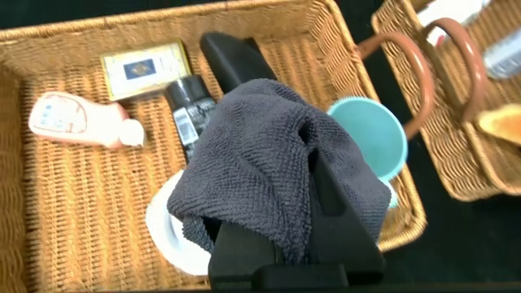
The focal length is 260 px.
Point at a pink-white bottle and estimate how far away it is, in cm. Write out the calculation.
Position in the image: (69, 119)
Edges: (32, 111), (144, 133)
Size in the image = √((144 - 32)² + (133 - 111)²) = 114 px
Physical size ≈ 11.3 cm
Distance = focal length · physical size / size in the image = 260 · 11.3 / 114 = 25.8 cm
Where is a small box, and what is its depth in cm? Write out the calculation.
Position in the image: (142, 69)
Edges: (106, 78), (187, 62)
Size in the image = √((187 - 106)² + (78 - 62)²) = 83 px
Physical size ≈ 9.5 cm
Distance = focal length · physical size / size in the image = 260 · 9.5 / 83 = 29.8 cm
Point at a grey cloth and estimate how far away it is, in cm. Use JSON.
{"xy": [242, 186], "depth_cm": 7.6}
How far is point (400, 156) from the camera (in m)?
0.232
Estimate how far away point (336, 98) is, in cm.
35.1
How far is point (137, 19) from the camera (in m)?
0.282
